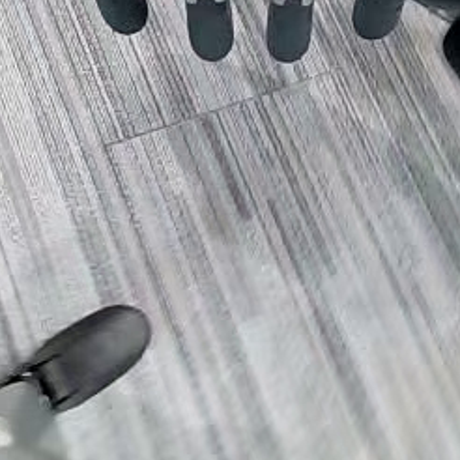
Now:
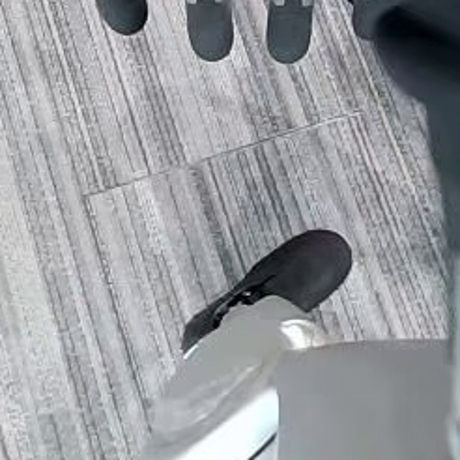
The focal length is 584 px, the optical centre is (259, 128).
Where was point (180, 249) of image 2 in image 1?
[197, 190]
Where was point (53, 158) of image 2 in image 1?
[74, 111]
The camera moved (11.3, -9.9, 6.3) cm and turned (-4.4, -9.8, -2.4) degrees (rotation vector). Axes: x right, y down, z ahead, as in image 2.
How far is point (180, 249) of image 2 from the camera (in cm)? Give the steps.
Same point in image 1: (197, 190)
Lens distortion: small
Without the rotation = (197, 190) rotated by (4.4, 9.8, 2.4) degrees = (296, 144)
Parallax in x = 296 - 180 = 116 px
Pixels from centre = 296 - 259 = 37 px
Depth = (focal length * move right - pixels from centre * move ahead) / parallax = (584 * 11.3 - 37 * 6.3) / 116 = (6599.2 - 233.1) / 116 = 6366.1 / 116 = 54.9 cm
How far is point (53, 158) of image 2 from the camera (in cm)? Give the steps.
Same point in image 1: (74, 111)
Lens distortion: small
Without the rotation = (74, 111) rotated by (4.4, 9.8, 2.4) degrees = (180, 62)
Parallax in x = 180 - 53 = 127 px
Pixels from centre = 180 - 259 = -79 px
Depth = (focal length * move right - pixels from centre * move ahead) / parallax = (584 * 11.3 - (-79) * 6.3) / 127 = (6599.2 - (-497.7)) / 127 = 7096.9 / 127 = 55.9 cm
